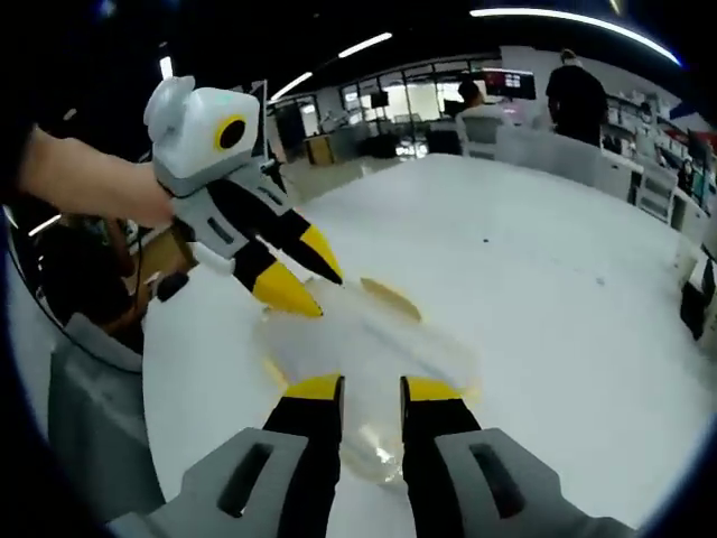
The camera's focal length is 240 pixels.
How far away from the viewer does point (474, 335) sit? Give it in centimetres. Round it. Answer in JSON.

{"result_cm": 22}

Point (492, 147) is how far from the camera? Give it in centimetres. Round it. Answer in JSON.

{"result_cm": 163}

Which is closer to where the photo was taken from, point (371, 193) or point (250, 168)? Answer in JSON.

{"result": "point (250, 168)"}

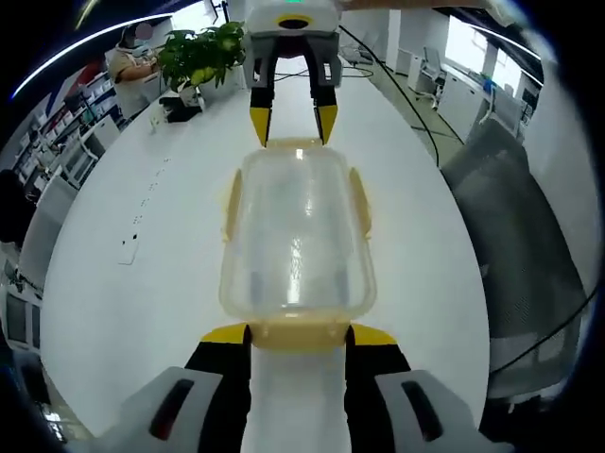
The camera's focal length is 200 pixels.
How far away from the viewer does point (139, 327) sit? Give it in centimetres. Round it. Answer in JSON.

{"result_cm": 20}

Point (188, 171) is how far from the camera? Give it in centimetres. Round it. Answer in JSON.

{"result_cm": 35}

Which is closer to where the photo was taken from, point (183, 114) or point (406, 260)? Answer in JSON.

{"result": "point (406, 260)"}

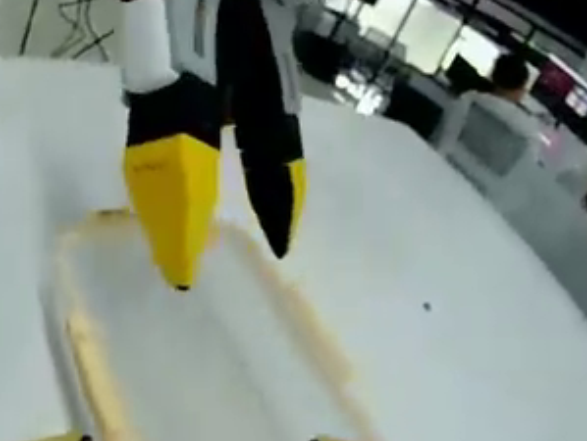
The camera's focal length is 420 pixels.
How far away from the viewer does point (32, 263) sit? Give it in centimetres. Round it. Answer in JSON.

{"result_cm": 22}

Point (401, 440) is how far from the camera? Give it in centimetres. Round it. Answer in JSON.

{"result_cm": 26}

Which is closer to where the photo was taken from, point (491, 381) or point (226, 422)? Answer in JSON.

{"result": "point (226, 422)"}

